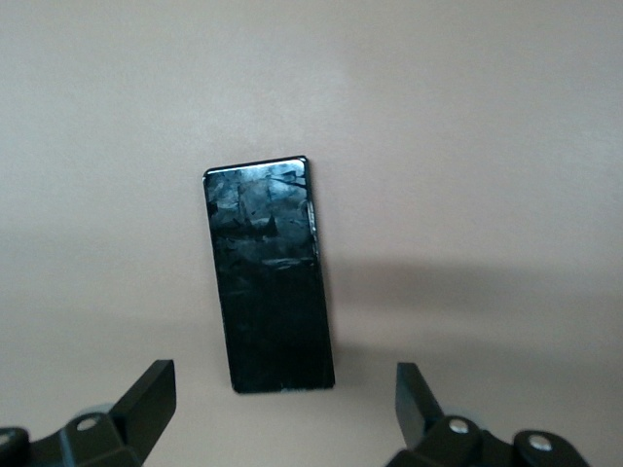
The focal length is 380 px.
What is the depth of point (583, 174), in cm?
24.2
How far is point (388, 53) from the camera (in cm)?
24.4
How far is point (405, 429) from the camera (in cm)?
13.3
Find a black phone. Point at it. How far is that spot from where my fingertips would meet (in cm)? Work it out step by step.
Where the fingertips would meet: at (289, 372), depth ≈ 16.4 cm
Black phone: at (260, 203), depth ≈ 24.9 cm
Ahead = object depth - fingertip depth = 24.9 - 16.4 = 8.5 cm
Right of the fingertips ≈ -2.4 cm
Down from the fingertips ≈ -8.0 cm
Distance = √(ahead² + right² + down²) = √(8.5² + (-2.4)² + (-8.0)²) = 11.9 cm
